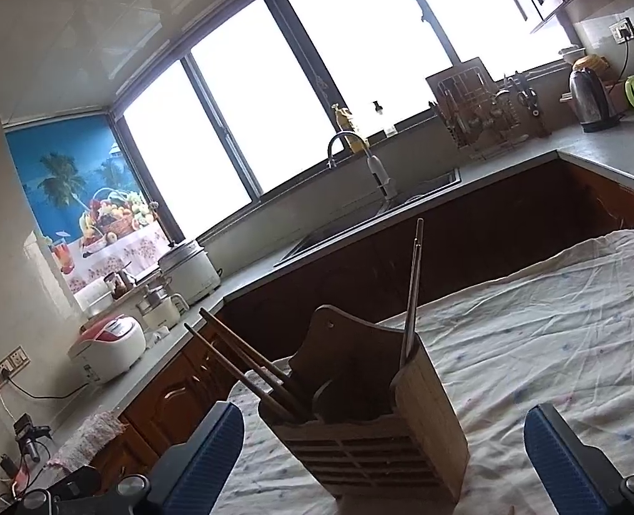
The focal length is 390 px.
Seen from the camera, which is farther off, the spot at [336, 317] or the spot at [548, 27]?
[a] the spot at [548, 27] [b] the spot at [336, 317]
[a]
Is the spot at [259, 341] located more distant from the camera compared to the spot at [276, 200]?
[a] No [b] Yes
[a]
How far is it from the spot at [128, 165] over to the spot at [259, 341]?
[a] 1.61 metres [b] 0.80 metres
[a]
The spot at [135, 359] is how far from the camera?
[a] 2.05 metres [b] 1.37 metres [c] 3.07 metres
[b]
